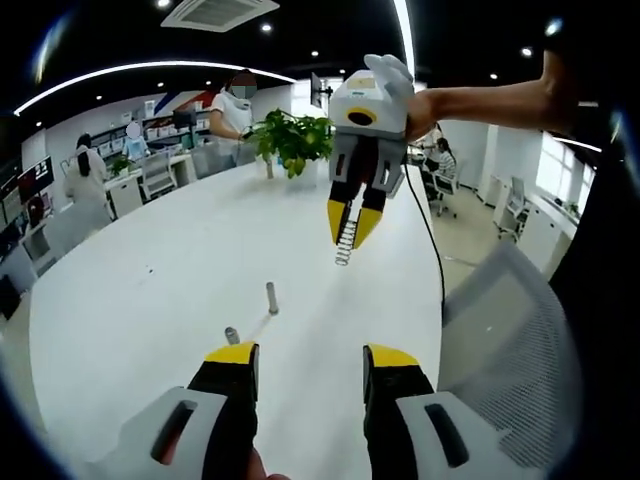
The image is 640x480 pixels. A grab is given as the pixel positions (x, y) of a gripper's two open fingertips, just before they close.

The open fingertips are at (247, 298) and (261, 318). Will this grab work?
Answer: No

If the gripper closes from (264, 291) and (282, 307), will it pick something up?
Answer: Yes

